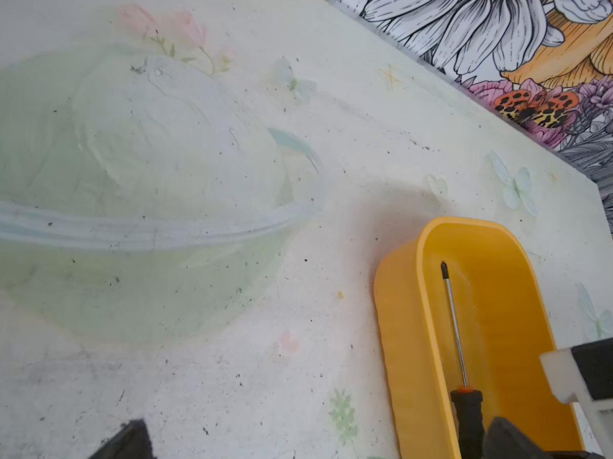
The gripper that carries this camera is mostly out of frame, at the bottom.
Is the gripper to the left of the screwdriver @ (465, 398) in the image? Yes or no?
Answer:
yes
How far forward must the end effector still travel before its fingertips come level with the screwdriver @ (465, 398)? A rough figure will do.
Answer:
approx. 13 centimetres
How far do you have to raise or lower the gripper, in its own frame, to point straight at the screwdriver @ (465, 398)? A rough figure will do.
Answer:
down: 14 centimetres
